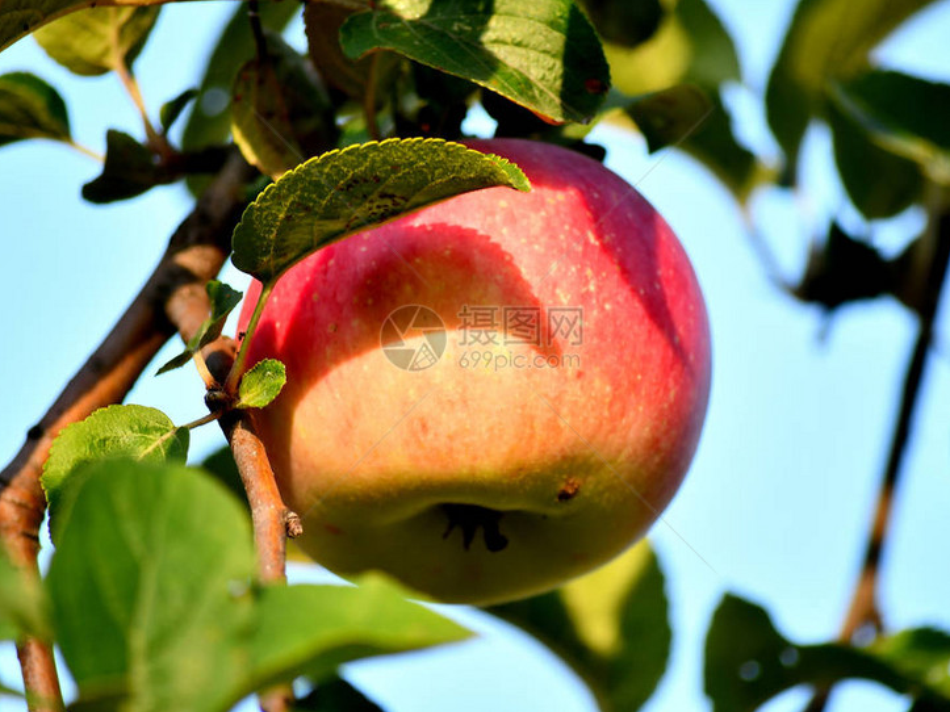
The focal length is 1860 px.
### Roughly how far is the apple at column 488, row 384 from the green leaf at column 355, row 196 in the actual scene? Measure in millimetres. No need to be exact. Don't use digits.
Thirty-nine millimetres

### Looking at the picture, what's the actual width of the apple at column 488, row 384? Measure in millimetres. No need to be exact. Don't use digits.
Seventy-eight millimetres

### The apple at column 488, row 384 is how far from the camera? Measure in millimetres. No need to be exact. Don't use digits.
Three hundred one millimetres

